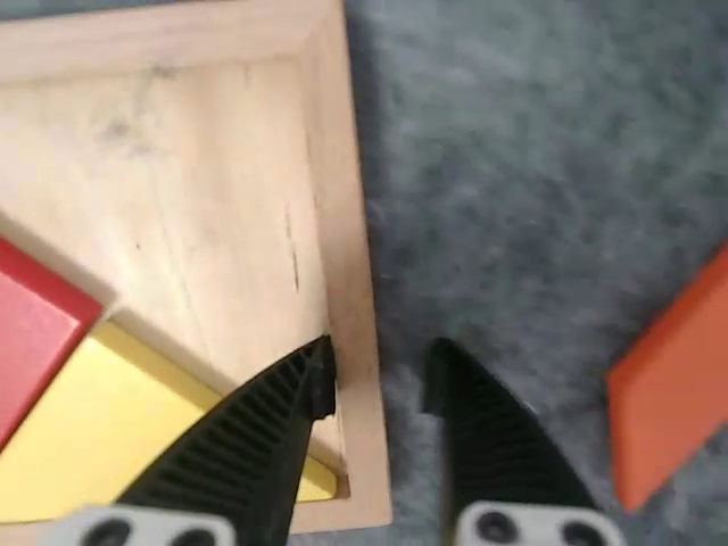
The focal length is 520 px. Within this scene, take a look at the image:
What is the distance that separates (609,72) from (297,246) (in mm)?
78

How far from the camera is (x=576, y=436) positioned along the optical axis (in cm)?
13.8

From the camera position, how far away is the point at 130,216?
0.395 feet

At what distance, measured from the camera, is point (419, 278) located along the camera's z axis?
0.409 feet

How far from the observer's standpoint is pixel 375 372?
0.127 m

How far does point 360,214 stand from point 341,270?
1.4 centimetres

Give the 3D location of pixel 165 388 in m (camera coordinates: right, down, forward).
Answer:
(-0.047, 0.030, 0.126)

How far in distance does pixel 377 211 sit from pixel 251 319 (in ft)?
0.135

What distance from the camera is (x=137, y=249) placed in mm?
123

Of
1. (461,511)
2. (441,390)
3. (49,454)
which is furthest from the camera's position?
(49,454)

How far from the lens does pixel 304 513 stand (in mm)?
139

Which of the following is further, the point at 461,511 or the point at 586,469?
the point at 586,469

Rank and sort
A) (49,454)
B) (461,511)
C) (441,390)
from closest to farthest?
(461,511) < (441,390) < (49,454)

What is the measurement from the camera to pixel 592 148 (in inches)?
4.53

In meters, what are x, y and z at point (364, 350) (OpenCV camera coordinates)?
(0.001, 0.020, 0.125)

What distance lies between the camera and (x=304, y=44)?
0.346 feet

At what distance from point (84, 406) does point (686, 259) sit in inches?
5.89

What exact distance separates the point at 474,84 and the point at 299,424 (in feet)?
0.262

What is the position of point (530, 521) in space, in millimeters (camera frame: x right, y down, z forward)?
(24, 36, 73)

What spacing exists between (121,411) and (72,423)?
0.013 metres

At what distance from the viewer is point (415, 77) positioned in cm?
11.1

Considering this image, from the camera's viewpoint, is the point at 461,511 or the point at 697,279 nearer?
the point at 461,511

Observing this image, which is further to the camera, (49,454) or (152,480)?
(49,454)
